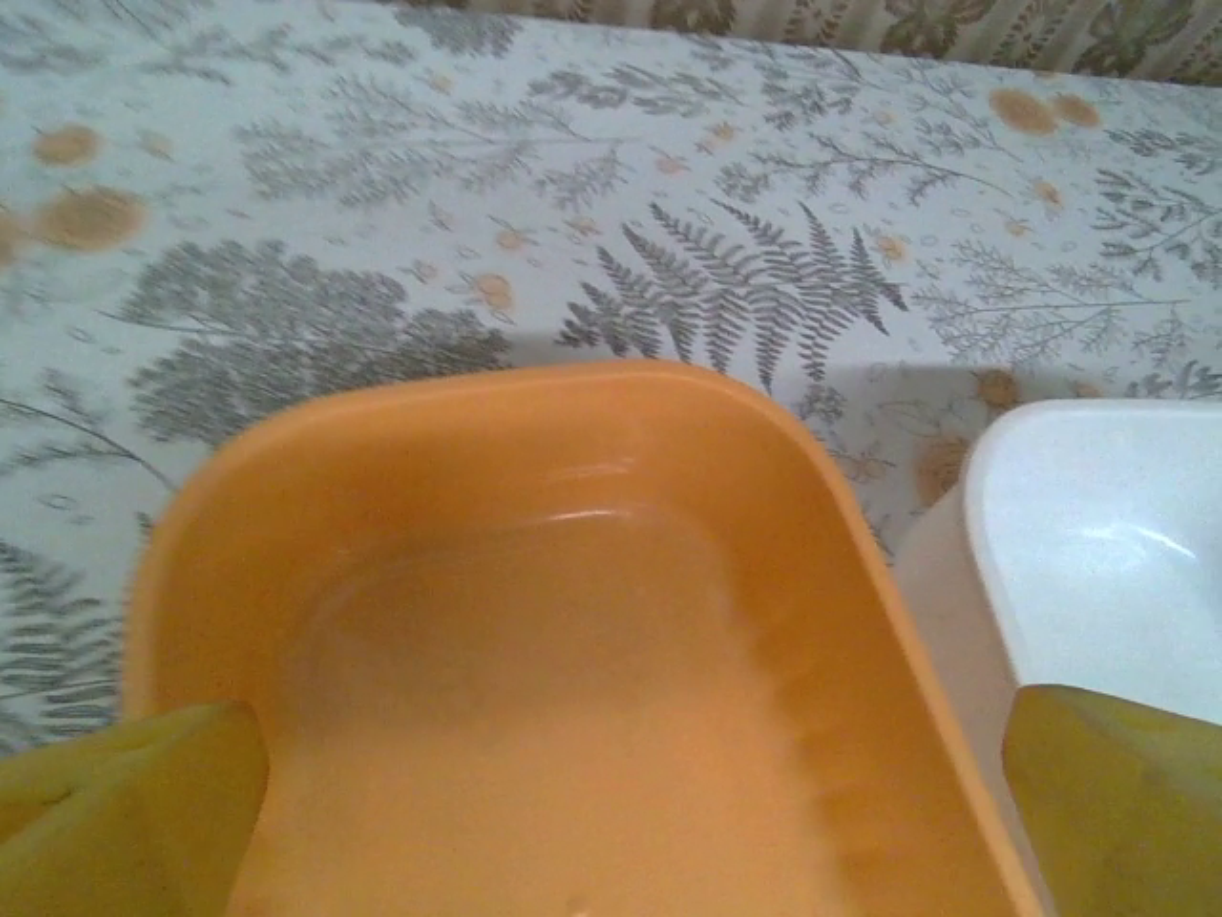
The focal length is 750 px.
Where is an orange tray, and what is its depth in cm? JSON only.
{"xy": [562, 631], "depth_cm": 22.0}
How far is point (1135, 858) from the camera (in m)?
0.072
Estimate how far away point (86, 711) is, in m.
0.188
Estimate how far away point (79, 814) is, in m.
0.066
